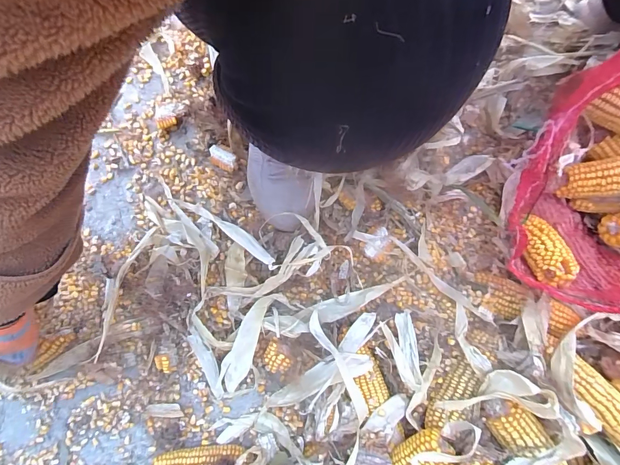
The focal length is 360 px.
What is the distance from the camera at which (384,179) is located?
19.43 inches

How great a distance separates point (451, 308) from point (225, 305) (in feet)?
0.995

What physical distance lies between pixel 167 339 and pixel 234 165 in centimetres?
26.5

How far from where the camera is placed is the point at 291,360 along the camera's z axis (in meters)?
0.482

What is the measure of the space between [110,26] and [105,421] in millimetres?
525

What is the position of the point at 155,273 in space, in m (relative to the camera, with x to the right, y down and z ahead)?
(-0.220, 0.058, 0.498)

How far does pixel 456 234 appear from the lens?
552mm

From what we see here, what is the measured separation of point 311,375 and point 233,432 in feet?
0.463

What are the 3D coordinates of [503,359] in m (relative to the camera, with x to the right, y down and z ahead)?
(0.235, 0.156, 0.459)

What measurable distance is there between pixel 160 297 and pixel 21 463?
293mm

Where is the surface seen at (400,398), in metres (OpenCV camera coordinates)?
(0.113, 0.212, 0.469)

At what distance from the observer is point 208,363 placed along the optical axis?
48.3cm

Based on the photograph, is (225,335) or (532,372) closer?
(532,372)

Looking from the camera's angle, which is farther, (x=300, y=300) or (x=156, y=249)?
(x=300, y=300)

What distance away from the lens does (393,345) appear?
467 millimetres

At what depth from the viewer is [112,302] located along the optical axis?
1.540ft

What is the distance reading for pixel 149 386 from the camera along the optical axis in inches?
19.26

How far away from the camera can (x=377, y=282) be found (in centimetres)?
51.7

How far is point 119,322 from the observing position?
49.5 cm

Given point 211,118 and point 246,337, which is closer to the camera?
point 246,337

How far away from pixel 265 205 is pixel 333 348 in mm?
212
